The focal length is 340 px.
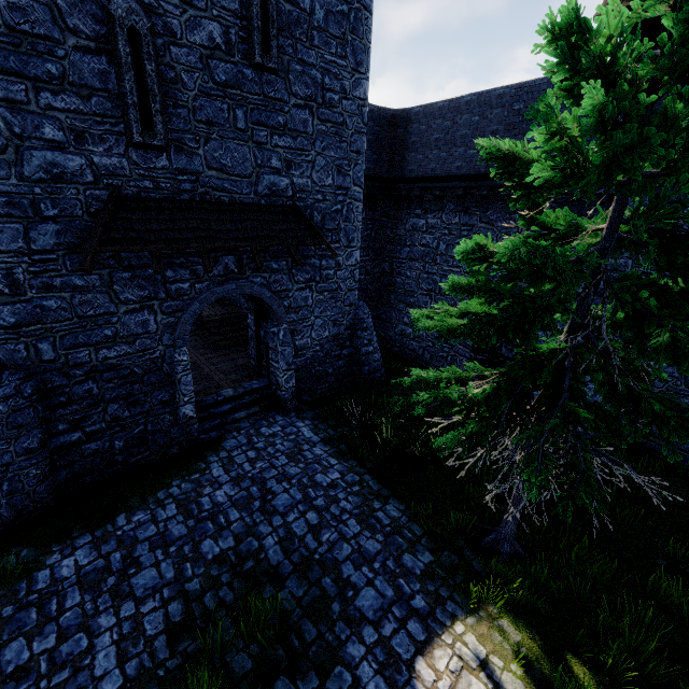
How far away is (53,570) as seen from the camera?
19.8 feet

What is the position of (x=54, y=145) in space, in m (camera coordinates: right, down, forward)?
(-5.41, -3.70, 6.42)

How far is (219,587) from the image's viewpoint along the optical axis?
241 inches

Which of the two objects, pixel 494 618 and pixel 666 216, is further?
pixel 494 618

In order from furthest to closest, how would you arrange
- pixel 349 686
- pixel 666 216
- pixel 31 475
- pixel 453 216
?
1. pixel 453 216
2. pixel 31 475
3. pixel 349 686
4. pixel 666 216

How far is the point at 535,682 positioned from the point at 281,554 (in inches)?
174

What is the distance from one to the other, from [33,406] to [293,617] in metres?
6.62

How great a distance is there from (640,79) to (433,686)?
8.33 m

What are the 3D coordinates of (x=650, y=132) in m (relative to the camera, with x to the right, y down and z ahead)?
(2.79, -1.92, 3.13)

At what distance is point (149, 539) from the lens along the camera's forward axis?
22.1 ft

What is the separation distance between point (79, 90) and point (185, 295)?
14.1ft

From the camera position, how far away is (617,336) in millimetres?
10680

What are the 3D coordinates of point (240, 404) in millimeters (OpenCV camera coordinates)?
(-3357, 1931, 11133)

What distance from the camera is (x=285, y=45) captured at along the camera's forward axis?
8.56m

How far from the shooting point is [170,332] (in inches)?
346

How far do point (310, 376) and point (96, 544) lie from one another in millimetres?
7214

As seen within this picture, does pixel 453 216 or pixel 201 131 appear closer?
pixel 201 131

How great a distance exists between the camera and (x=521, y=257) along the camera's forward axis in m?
3.56

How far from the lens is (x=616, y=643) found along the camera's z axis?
508cm

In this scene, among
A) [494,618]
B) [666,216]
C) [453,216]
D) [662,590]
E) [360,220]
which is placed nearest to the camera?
[666,216]

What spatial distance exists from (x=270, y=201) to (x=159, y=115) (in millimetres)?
3055

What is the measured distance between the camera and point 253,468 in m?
8.78

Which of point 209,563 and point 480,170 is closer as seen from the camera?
point 209,563
